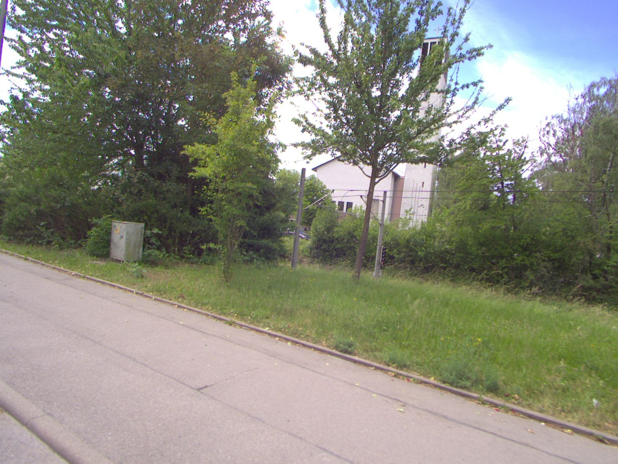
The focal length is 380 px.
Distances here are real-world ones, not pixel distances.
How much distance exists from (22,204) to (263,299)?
9.92m

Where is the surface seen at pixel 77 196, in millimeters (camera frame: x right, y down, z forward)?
(-7092, -1050, 11986)

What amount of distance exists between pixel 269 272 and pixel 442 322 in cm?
601

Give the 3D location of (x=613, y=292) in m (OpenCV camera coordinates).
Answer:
(18.72, 3.59, 22.63)

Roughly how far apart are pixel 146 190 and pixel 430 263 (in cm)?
2335

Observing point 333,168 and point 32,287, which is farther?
point 333,168

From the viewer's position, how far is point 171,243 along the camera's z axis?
12484mm

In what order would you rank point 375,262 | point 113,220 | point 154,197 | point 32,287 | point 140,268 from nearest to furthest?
1. point 32,287
2. point 140,268
3. point 113,220
4. point 154,197
5. point 375,262

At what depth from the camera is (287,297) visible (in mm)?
6414

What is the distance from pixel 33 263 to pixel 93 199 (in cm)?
325

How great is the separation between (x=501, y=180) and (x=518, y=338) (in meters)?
23.2

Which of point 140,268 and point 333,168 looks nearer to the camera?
point 140,268

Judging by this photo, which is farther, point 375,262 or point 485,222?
point 375,262

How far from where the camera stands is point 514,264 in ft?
84.9

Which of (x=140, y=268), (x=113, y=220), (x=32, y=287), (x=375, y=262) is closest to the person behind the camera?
(x=32, y=287)

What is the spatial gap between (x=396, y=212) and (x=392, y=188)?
13.0ft

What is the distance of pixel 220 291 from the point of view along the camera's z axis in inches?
287

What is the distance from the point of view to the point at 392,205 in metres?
66.9

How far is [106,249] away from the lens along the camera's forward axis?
10851 millimetres

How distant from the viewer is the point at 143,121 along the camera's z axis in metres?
12.0

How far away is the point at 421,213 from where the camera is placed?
64.6 m

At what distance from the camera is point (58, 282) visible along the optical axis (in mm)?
7490

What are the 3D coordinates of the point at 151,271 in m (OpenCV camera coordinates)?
(-4.05, 0.97, 9.94)
